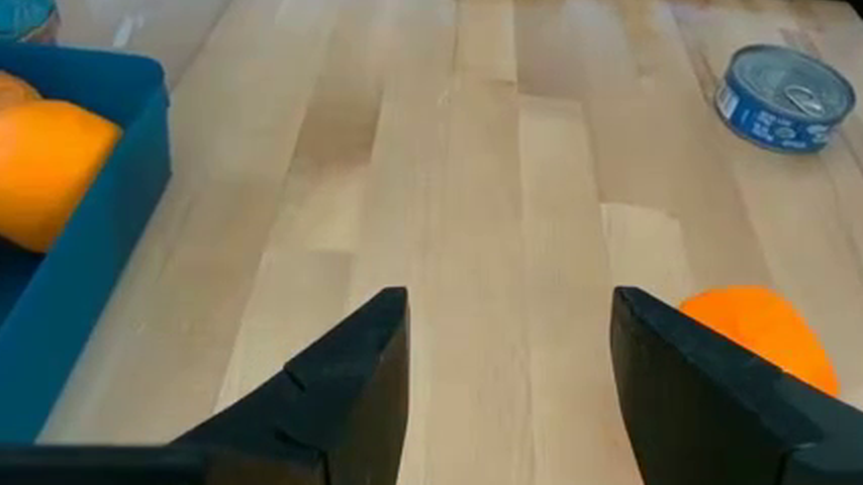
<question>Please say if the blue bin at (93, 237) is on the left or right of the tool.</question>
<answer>Left</answer>
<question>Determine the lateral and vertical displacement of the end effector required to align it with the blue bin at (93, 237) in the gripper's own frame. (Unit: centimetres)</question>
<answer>Left by 16.6 cm, then down by 5.9 cm</answer>
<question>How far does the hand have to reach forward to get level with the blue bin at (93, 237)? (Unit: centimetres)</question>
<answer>17.0 cm</answer>
